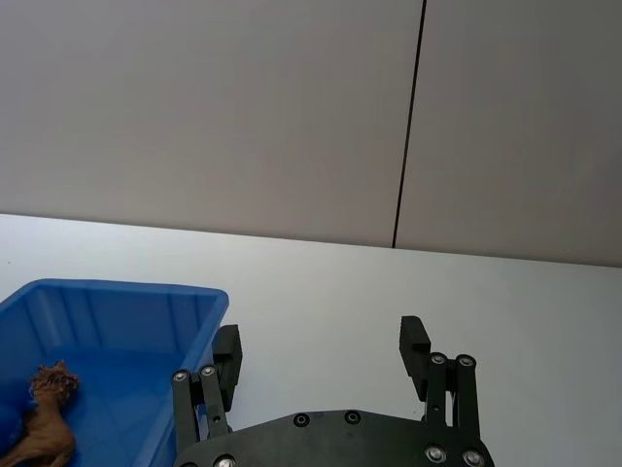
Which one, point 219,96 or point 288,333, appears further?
point 219,96

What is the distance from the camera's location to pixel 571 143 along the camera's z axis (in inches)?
18.11

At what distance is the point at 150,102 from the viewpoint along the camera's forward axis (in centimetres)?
51.4

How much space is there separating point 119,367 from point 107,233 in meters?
0.30

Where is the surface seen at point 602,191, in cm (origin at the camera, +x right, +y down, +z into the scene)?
(36.8, -5.4, 47.8)

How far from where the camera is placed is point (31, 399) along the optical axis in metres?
0.30

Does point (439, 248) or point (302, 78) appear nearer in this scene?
point (302, 78)

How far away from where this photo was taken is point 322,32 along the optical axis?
45.5 cm

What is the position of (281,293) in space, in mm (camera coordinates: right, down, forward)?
(-33, 70, 450)

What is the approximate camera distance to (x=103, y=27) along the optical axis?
18.83 inches

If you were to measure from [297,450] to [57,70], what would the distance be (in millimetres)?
594

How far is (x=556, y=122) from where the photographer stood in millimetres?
453

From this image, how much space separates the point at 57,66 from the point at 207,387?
0.55 m

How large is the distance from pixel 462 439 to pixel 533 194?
1.567 feet

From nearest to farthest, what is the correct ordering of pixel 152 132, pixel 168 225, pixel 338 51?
pixel 338 51
pixel 152 132
pixel 168 225

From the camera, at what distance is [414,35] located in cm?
44.1

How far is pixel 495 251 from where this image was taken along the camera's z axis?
0.54 meters

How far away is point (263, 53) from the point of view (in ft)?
1.55

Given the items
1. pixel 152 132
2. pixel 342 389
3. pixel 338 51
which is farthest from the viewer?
pixel 152 132

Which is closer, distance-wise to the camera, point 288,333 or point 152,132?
point 288,333

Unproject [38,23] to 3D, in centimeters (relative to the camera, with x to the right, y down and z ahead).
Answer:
(-34.6, -26.8, 48.4)

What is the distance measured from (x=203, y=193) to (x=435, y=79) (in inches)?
13.84

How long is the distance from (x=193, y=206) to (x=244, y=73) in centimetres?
21.0
